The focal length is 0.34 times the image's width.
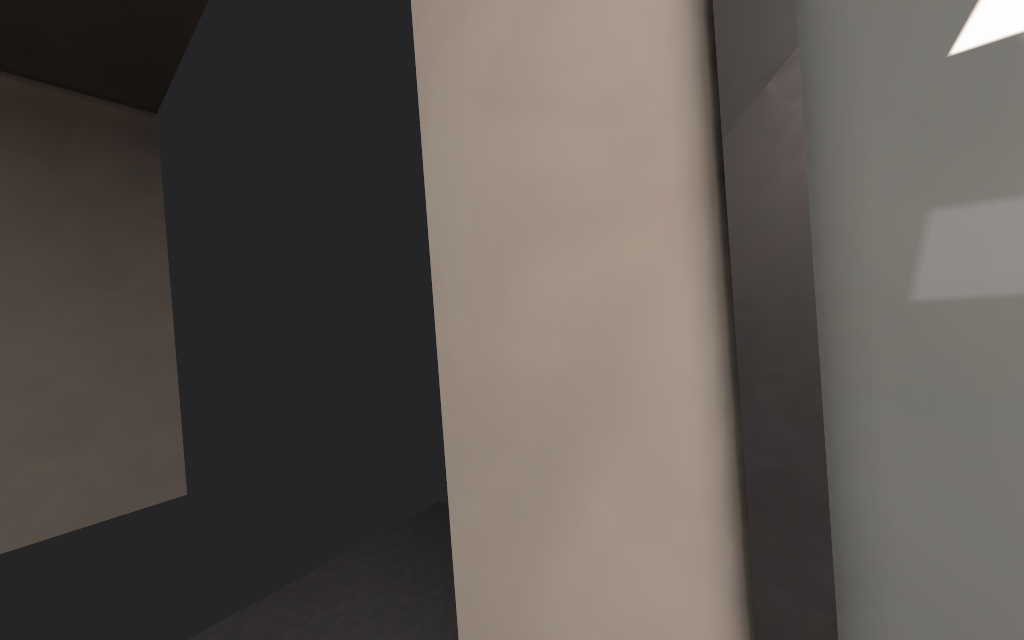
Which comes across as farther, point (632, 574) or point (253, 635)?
point (253, 635)

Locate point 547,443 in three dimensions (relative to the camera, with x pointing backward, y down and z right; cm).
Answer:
(-53.0, 17.5, 5.0)

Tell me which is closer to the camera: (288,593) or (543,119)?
(543,119)

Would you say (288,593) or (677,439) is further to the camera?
(288,593)

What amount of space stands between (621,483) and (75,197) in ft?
13.799

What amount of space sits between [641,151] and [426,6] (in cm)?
50.2

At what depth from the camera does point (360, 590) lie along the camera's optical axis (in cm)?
184.3

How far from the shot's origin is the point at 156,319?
3.057 meters

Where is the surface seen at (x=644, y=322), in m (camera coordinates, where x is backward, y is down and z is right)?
(-0.435, 0.003, 0.154)

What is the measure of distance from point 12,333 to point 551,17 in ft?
13.064

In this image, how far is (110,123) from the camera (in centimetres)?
291.1

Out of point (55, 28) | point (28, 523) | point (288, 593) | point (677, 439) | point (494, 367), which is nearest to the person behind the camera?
point (677, 439)

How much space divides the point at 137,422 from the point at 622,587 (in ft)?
13.066

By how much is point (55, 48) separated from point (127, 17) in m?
0.675

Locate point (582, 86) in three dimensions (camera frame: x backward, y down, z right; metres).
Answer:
(-0.468, -0.293, 0.088)

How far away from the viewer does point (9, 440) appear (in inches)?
97.35

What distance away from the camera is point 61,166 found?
2707mm

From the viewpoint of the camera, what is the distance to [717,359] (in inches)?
15.33

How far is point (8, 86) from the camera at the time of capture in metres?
2.544

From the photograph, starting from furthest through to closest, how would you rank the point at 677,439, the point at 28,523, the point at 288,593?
the point at 28,523 → the point at 288,593 → the point at 677,439

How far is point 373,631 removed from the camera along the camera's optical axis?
1.589m

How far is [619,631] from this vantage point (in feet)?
1.559

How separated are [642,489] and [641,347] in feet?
0.560
